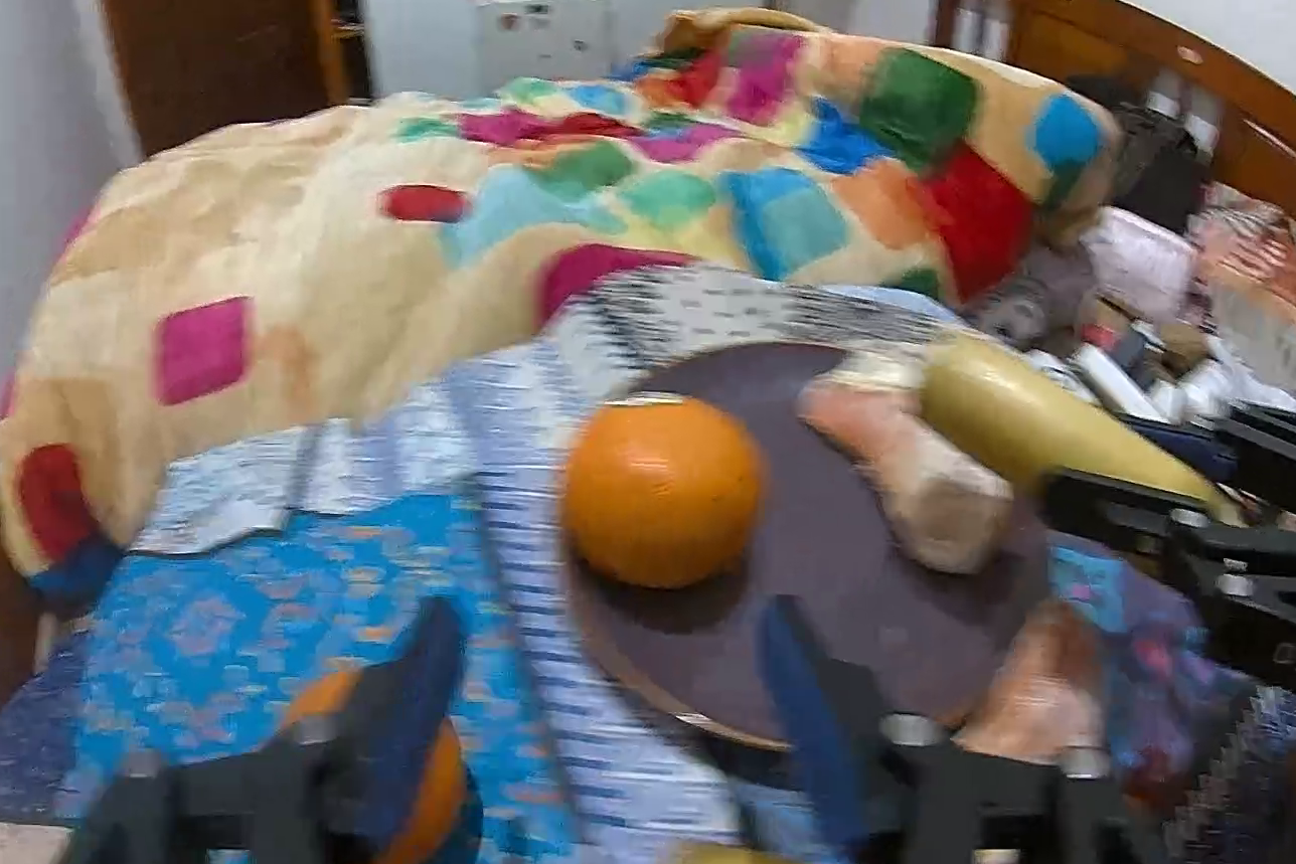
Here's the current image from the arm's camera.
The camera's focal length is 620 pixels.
### Planning a pinch grasp: is the big round orange located at 664,477 narrower than the 3 cm finger gap?
no

